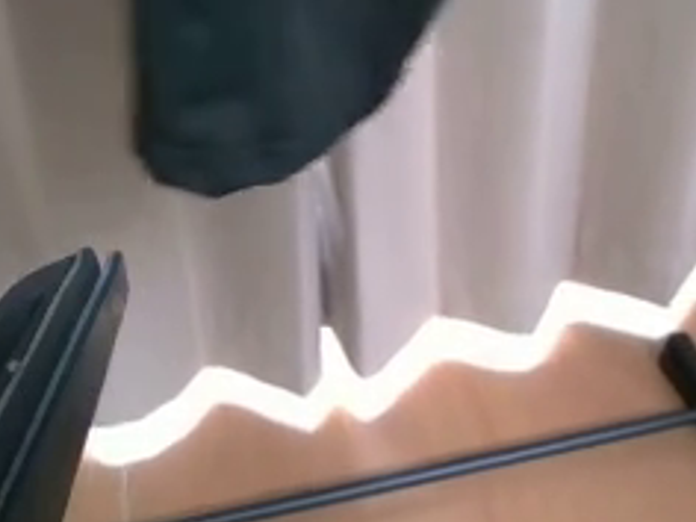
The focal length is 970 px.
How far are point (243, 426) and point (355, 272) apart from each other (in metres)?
0.246

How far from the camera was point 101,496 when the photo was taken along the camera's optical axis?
1061mm

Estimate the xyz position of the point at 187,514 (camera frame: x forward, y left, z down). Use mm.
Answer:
(1033, 171, 270)

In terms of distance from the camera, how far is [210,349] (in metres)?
1.133

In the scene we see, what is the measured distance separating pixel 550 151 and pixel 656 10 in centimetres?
17.3

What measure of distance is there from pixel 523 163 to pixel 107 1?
0.434 m

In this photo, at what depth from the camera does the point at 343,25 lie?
15.11 inches

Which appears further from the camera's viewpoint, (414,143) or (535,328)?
(535,328)

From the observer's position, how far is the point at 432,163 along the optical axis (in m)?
1.037

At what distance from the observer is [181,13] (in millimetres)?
344

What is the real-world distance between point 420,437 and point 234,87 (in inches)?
31.25

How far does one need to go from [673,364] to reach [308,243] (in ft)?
1.567

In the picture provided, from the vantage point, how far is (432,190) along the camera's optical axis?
1061mm

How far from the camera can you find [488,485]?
3.407ft

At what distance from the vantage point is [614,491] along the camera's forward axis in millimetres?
1020

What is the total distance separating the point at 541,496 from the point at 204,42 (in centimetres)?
79.0

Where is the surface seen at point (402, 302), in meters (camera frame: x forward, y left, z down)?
(1.119, -0.063, 0.047)

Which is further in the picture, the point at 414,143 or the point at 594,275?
the point at 594,275

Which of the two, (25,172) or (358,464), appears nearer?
(25,172)

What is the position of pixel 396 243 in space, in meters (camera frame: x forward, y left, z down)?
(1.056, -0.053, -0.020)

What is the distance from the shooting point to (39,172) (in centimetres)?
89.0
